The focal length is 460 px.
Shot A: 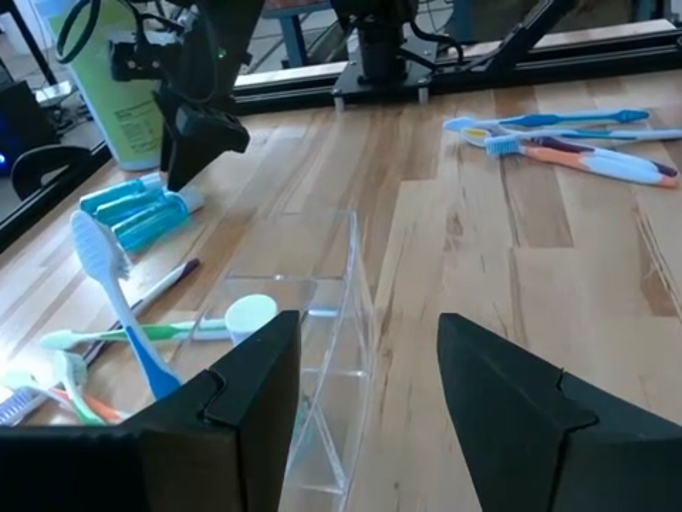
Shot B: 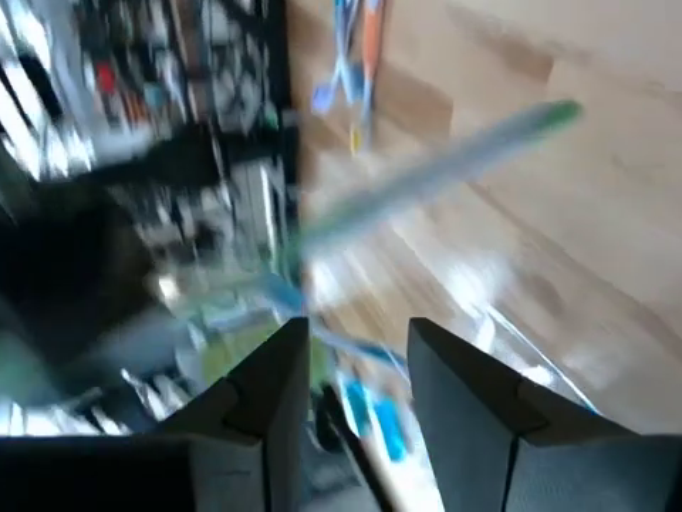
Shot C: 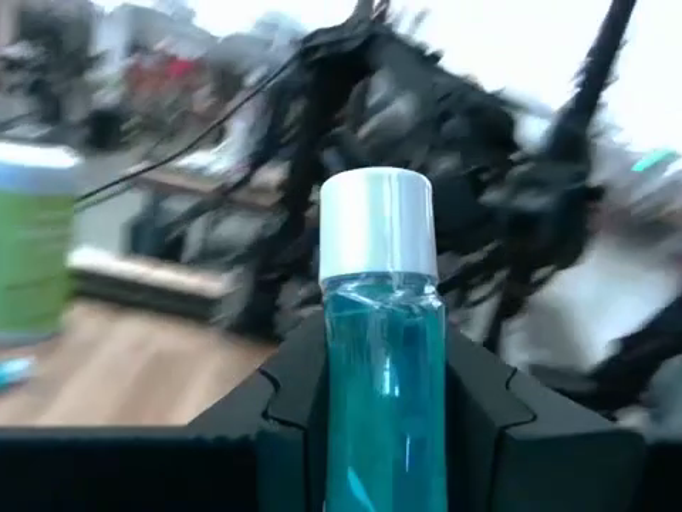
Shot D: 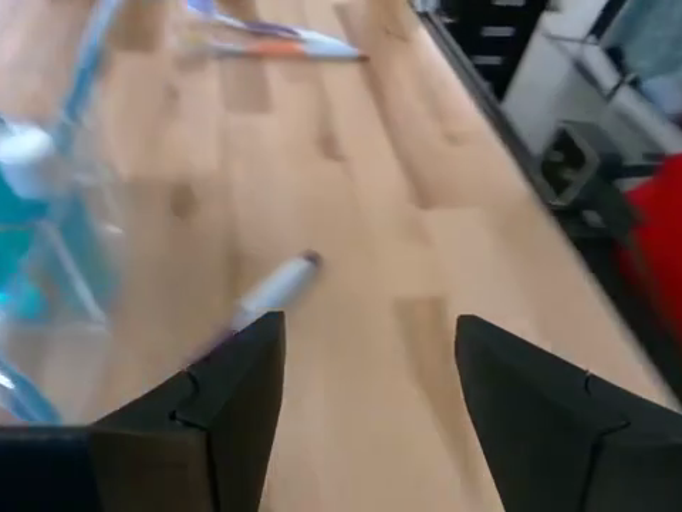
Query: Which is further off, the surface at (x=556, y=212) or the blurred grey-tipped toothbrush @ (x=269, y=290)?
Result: the surface at (x=556, y=212)
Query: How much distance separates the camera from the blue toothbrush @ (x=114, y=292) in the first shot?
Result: 0.193 meters
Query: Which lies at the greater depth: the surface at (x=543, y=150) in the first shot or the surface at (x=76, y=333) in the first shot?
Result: the surface at (x=543, y=150) in the first shot
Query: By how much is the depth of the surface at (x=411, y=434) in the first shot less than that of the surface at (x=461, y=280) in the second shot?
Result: 0.085 meters
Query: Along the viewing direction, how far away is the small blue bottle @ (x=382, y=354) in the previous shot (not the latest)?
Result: 0.081 meters
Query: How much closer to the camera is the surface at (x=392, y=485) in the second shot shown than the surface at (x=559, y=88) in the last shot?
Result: 1.577 meters
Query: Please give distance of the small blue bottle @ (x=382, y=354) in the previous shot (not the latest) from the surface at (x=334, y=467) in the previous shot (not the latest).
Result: 0.021 meters
